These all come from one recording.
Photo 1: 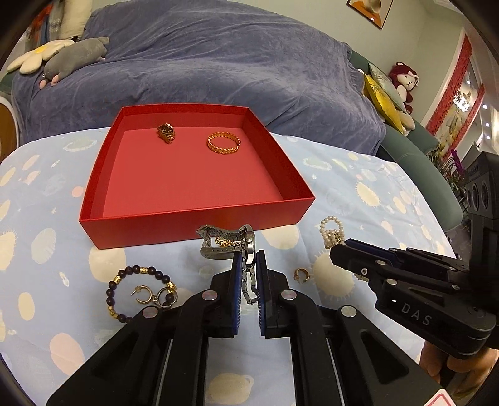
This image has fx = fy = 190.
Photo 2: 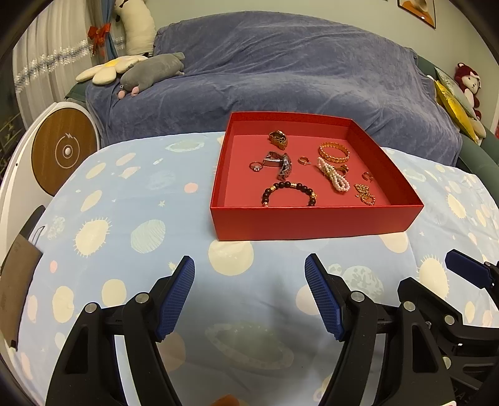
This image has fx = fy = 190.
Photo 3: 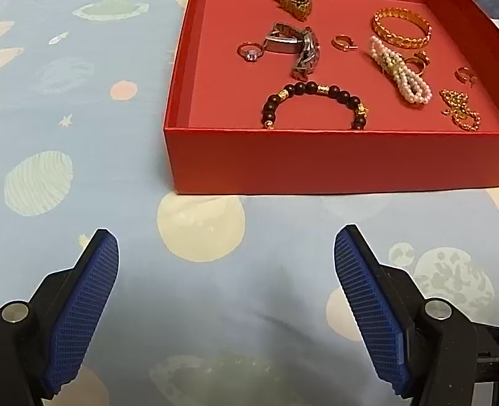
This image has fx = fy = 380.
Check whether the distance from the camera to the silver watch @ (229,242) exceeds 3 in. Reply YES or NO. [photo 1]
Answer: YES
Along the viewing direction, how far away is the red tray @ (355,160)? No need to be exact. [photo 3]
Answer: 7 in
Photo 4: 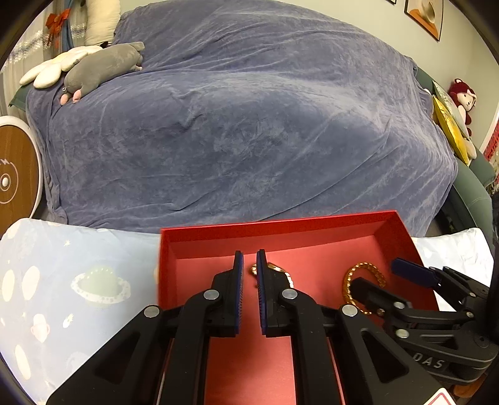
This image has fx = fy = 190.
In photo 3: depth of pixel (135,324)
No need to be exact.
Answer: 6 in
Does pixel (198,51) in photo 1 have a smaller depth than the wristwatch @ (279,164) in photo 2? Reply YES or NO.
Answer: NO
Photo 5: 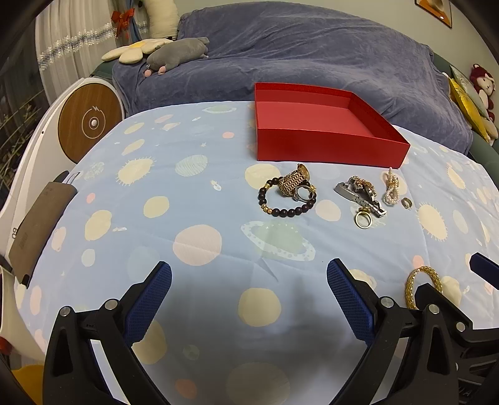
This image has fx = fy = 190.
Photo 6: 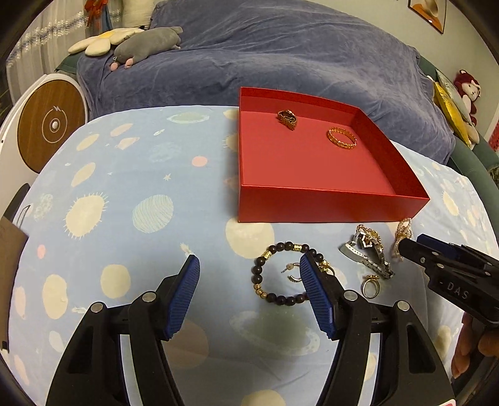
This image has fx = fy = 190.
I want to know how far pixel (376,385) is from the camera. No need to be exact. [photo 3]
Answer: 6 in
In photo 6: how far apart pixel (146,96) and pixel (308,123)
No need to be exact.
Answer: 30 in
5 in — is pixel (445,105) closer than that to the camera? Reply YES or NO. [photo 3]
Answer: NO
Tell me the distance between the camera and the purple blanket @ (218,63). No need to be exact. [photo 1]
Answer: 30 in
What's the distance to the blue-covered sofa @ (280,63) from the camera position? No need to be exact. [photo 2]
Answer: 34 in
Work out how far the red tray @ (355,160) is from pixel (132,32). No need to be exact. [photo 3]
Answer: 9 in
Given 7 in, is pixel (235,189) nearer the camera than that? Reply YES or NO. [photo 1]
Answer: NO
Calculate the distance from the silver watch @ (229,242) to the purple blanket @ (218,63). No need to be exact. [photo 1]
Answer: 39 in
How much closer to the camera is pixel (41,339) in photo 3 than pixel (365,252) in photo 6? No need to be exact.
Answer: 4 in
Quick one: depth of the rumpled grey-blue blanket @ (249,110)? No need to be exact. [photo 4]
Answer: 20 in
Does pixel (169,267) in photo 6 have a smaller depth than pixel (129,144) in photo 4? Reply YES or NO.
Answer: YES
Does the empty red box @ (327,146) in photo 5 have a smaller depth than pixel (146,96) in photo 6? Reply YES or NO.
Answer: YES
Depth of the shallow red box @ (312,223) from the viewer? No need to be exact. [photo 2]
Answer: 7 in
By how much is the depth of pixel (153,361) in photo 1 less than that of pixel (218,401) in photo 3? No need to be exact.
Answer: 4 in
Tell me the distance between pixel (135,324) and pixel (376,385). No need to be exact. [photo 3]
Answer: 4 in
